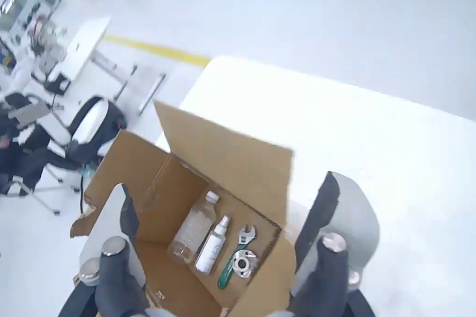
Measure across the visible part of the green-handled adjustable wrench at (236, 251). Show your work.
Actual size: about 15.0 cm
Edge pixels: (217, 285), (252, 226)
Size in the image = sqrt((252 - 217)^2 + (285 - 226)^2) = 69 px
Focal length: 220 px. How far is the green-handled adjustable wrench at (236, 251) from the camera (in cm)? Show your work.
Depth = focal length * actual size / size in the image = 220 * 15.0 / 69 = 47.8 cm
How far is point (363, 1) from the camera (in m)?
1.192
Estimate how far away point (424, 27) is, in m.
0.966
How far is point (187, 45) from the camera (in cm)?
206.3
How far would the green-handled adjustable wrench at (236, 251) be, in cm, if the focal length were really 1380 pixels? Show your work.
Depth = focal length * actual size / size in the image = 1380 * 15.0 / 69 = 300.0 cm
